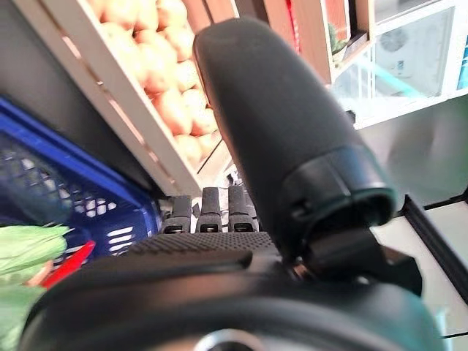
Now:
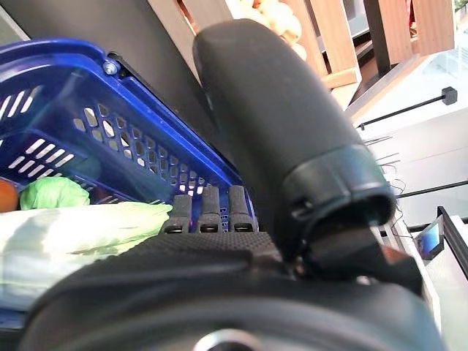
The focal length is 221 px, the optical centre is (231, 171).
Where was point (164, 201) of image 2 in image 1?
[61, 223]
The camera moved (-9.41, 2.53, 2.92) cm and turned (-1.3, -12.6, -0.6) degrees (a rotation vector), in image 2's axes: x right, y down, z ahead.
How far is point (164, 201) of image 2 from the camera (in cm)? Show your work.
In image 1: (61, 223)
Lens distortion: small
Corrected for the turn = (61, 223) rotated by (1.3, 12.6, 0.6) degrees = (128, 210)
Shift in x = 128 - 164 = -36 px
Pixels from centre = 128 - 231 = -103 px
Depth = (focal length * move right - pixels from centre * move ahead) / shift = (221 * (-9.41) - (-103) * 2.92) / (-36) = (-2079.61 - (-300.76)) / (-36) = -1778.85 / (-36) = 49.4 cm
